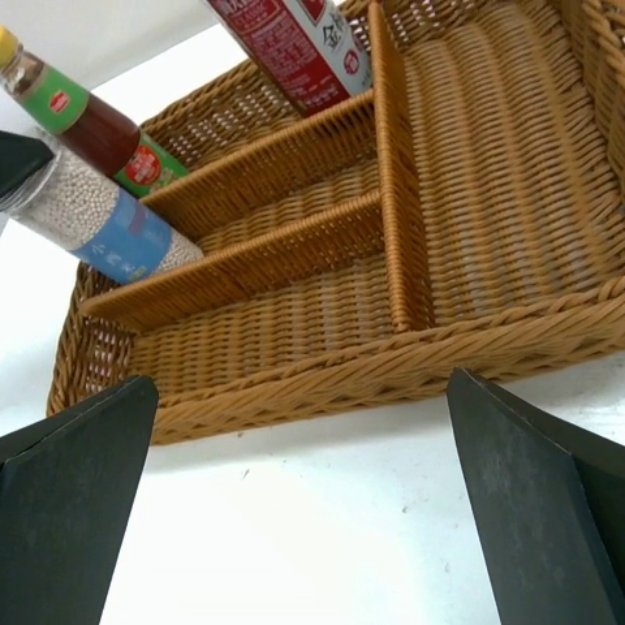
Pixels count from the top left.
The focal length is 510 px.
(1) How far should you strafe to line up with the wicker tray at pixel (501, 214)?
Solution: right 11.1 centimeters
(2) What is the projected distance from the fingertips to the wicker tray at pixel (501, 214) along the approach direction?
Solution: 15.0 centimeters
